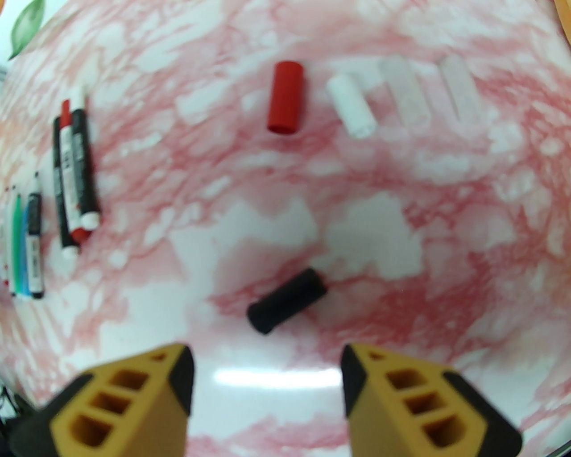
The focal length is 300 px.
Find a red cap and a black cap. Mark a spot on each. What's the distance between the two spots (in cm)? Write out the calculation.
Red cap: at (284, 114), depth ≈ 14.0 cm
Black cap: at (304, 289), depth ≈ 13.0 cm
Offset in the image plane ≈ 8.2 cm
Depth offset = 14.0 - 13.0 = 1.0 cm
Straight-line distance = √(offset in the image plane² + depth offset²) = √(8.2² + 1.0²) = 8.3 cm
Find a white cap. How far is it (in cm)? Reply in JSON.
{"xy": [349, 103], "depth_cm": 12.9}
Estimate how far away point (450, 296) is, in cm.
11.6
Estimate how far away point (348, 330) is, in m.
0.131
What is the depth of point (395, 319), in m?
0.124
